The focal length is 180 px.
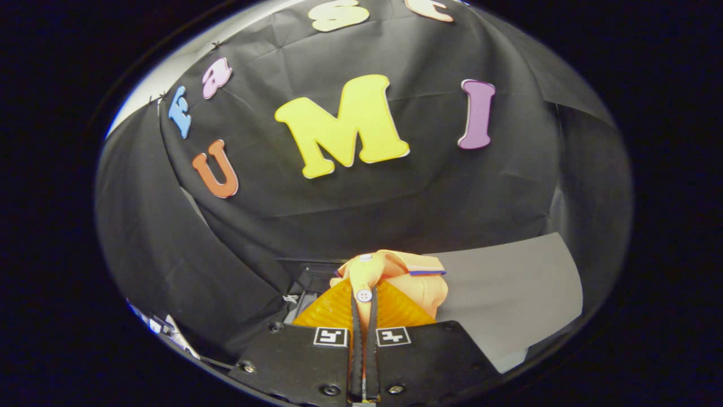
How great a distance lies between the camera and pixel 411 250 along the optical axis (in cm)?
85.1

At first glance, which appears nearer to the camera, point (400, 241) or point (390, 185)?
point (390, 185)

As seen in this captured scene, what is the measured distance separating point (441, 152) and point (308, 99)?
46.2 centimetres

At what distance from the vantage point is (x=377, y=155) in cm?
54.4

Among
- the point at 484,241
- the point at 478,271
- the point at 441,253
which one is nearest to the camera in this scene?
the point at 478,271

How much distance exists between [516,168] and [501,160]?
76 mm

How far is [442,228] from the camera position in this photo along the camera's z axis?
0.75 metres

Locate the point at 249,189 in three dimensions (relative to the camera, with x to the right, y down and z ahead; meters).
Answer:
(-0.509, -0.078, 0.670)

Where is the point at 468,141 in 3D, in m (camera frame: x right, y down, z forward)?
(0.340, -0.244, 0.502)

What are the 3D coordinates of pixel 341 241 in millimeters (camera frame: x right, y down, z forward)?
(-116, 192, 821)

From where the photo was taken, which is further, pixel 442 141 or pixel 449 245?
pixel 449 245

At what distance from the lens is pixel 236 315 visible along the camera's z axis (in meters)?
0.78

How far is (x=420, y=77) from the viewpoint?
1.247 ft

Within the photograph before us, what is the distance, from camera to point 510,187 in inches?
22.04

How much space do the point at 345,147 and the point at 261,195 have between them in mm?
446

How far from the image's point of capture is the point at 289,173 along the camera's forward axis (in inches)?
24.07

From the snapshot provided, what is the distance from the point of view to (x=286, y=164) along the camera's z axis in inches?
23.13

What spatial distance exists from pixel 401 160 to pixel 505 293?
1.666 ft

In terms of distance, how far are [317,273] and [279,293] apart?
3.679 ft

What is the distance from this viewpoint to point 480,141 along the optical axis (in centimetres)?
49.6

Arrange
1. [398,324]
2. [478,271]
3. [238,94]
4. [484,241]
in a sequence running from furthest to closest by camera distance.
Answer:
1. [484,241]
2. [238,94]
3. [478,271]
4. [398,324]

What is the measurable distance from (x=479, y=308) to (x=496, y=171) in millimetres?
581

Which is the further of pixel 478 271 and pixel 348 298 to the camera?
pixel 478 271
